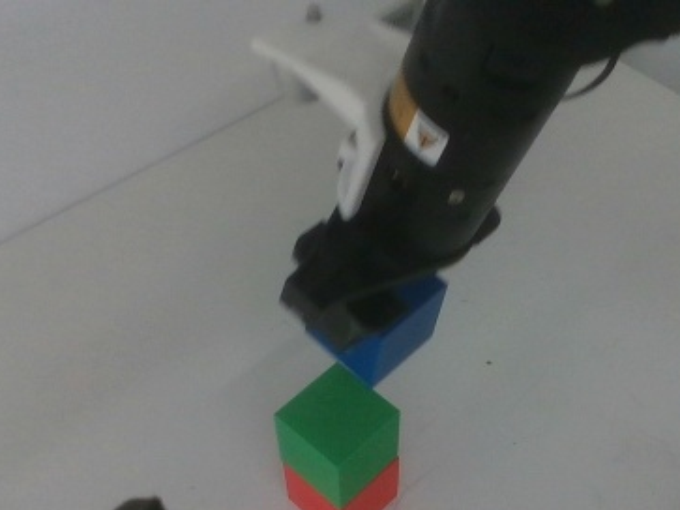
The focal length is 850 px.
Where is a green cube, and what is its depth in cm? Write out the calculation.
Location: (336, 422)
Opposite edges: (299, 472), (377, 393)
Size in the image = √((377 - 299)² + (472 - 393)²) = 111 px
Real size ≈ 6.6 cm
Depth = focal length × real size / size in the image = 850 × 6.6 / 111 = 50.5 cm
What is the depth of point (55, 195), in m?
0.678
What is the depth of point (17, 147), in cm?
63.3
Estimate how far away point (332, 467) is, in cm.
45.4
